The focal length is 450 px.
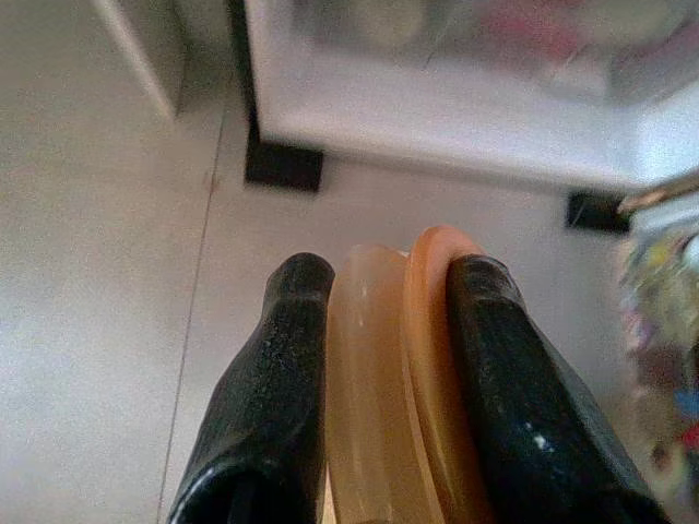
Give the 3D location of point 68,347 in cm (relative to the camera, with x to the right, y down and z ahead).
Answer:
(-39.6, 12.1, 60.6)

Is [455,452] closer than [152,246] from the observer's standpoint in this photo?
Yes

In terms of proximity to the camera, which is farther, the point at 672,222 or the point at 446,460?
the point at 672,222

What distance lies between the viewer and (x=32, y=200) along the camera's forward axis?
2.065 ft

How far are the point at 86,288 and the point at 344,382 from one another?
666mm

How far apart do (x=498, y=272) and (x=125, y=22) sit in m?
0.519

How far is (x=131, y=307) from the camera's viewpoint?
62.7 cm

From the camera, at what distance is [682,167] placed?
649 mm

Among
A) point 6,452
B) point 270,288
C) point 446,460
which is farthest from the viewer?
point 6,452

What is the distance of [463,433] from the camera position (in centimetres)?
6.6

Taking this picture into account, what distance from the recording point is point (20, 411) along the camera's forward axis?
0.587 m

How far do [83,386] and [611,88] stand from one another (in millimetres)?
888

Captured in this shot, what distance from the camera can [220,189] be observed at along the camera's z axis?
673mm

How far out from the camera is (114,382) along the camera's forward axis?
60.7cm

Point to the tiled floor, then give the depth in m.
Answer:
[110, 273], 0.631 m

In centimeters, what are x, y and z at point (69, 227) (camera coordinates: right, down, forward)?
(-41.1, -4.7, 63.2)

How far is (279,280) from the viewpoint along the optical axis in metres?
0.090

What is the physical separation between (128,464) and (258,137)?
49.2 cm
